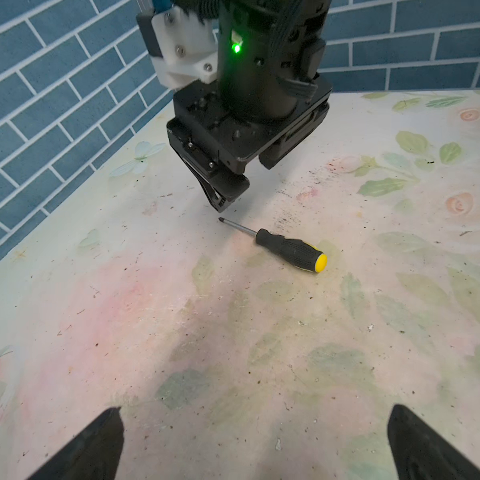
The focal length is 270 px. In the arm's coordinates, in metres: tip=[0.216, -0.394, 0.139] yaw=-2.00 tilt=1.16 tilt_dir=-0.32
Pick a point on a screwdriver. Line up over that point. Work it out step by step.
Screwdriver: pixel (291, 249)
Going straight down, the gripper lands at: (297, 451)
Error right in the image ~ 0.014 m (measured in the arm's xy plane; from this camera angle, the point appears left of the landing spot)
Error up in the image ~ 0.155 m
Image right, in the arm's axes = (cos(yaw), sin(yaw)) = (cos(-2.00), sin(-2.00)) = (-0.416, -0.909)
Image up, in the arm's axes = (-sin(yaw), cos(yaw)) = (0.909, -0.416)
Move = error right * image right + error up * image up = 0.014 * (-0.416, -0.909) + 0.155 * (0.909, -0.416) = (0.135, -0.077) m
Target = tip + move = (0.216, -0.394) + (0.135, -0.077) = (0.351, -0.471) m
Distance to move = sqrt(0.135**2 + (-0.077)**2) = 0.155 m
Already lined up (within 0.02 m)? 0.155 >= 0.02, so no
